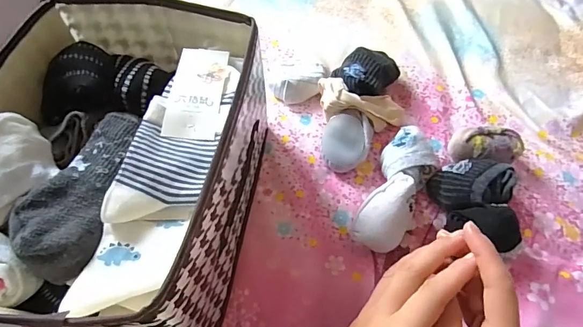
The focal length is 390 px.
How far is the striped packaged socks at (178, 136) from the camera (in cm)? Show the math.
Endpoints: (221, 50), (137, 220)
Actual size ≈ 15.3 cm
Apparent size = √((221 − 137)² + (220 − 50)²) = 190 px
Distance from the camera = focal length × actual size ÷ apparent size = 390 × 15.3 ÷ 190 = 31.4 cm
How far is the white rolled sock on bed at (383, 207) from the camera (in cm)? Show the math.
Endpoints: (411, 176), (368, 248)
Actual size ≈ 8.2 cm
Apparent size = √((411 − 368)² + (248 − 176)²) = 84 px
Distance from the camera = focal length × actual size ÷ apparent size = 390 × 8.2 ÷ 84 = 38.1 cm
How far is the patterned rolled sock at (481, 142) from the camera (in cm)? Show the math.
Endpoints: (447, 145), (524, 146)
Actual size ≈ 8.4 cm
Apparent size = √((524 − 447)² + (146 − 145)²) = 77 px
Distance from the camera = focal length × actual size ÷ apparent size = 390 × 8.4 ÷ 77 = 42.5 cm
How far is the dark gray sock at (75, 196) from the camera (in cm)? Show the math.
Endpoints: (113, 112), (45, 280)
Actual size ≈ 13.8 cm
Apparent size = √((113 − 45)² + (280 − 112)²) = 181 px
Distance from the camera = focal length × actual size ÷ apparent size = 390 × 13.8 ÷ 181 = 29.7 cm
